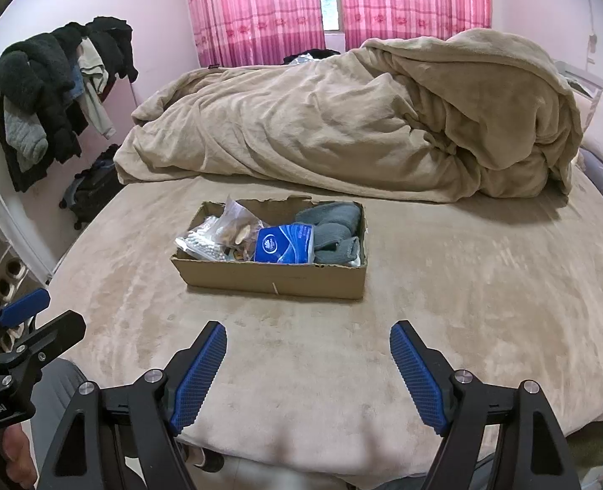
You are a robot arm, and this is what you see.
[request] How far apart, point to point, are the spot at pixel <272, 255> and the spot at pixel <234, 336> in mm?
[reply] 113 millimeters
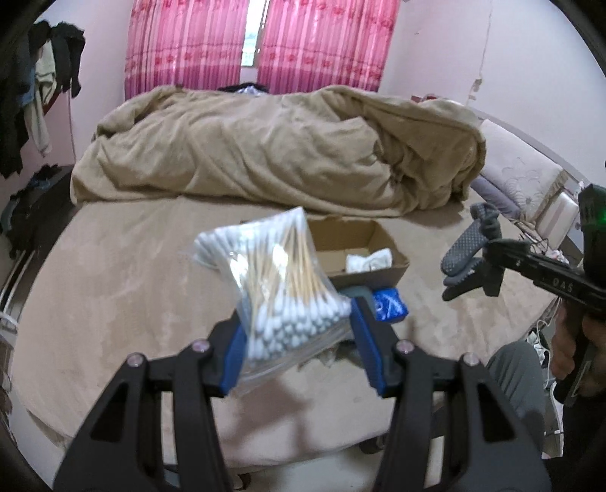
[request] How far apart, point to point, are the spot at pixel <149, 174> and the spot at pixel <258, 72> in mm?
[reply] 2364 millimeters
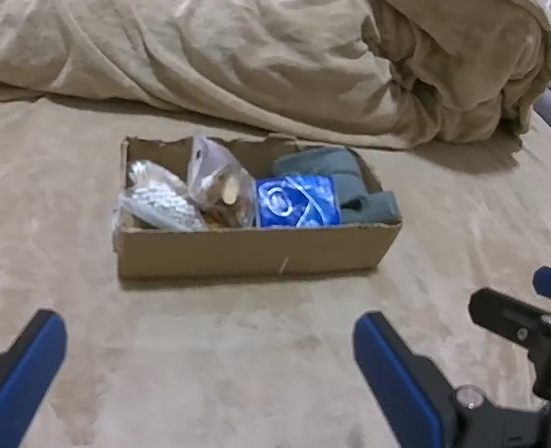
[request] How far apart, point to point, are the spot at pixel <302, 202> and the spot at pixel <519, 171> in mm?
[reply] 645 millimeters
